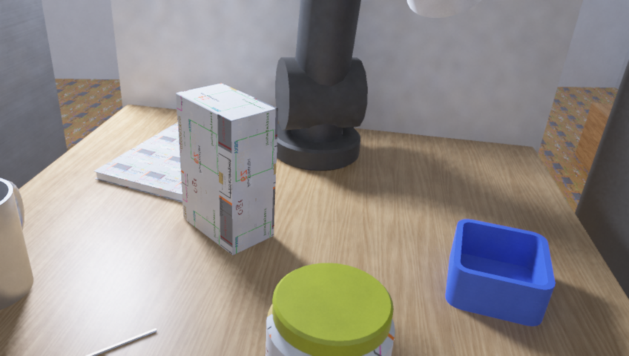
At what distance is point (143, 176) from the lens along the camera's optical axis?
2.344 feet

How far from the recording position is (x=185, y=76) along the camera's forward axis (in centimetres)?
94.7

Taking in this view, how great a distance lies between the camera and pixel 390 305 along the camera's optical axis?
0.328 meters

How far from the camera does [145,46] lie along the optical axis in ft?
3.048

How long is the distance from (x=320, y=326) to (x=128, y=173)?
1.632ft

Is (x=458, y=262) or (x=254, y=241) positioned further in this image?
(x=254, y=241)

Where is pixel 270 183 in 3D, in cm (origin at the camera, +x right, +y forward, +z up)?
(-5.0, 59.1, -0.6)

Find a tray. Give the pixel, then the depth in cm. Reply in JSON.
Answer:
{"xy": [501, 260], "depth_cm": 61.0}

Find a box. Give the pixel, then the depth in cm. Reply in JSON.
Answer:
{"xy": [228, 165], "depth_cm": 54.3}

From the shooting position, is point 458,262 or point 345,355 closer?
point 345,355

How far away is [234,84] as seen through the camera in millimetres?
943

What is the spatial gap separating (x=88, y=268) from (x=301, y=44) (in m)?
0.403

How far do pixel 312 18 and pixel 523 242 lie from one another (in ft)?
1.278

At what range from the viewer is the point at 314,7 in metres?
0.689

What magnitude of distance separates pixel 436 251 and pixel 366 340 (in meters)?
0.343

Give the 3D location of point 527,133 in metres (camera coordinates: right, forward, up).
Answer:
(0.377, 0.921, 0.079)

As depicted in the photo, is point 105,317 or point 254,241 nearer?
point 105,317

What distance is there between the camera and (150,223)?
0.638m

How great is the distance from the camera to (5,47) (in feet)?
2.802
